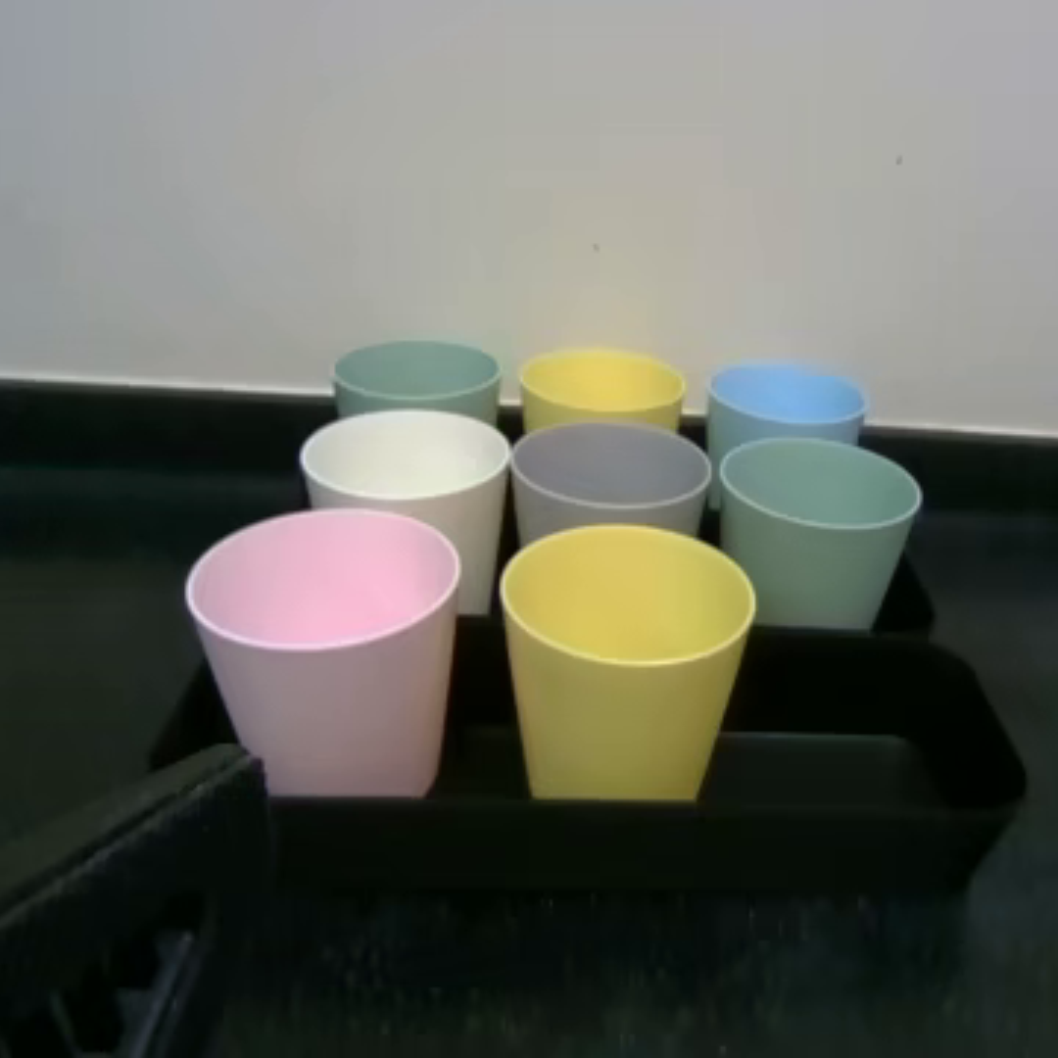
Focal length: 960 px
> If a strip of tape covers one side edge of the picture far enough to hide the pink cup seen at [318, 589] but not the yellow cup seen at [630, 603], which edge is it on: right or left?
left
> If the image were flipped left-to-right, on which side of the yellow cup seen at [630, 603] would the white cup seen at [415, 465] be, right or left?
right
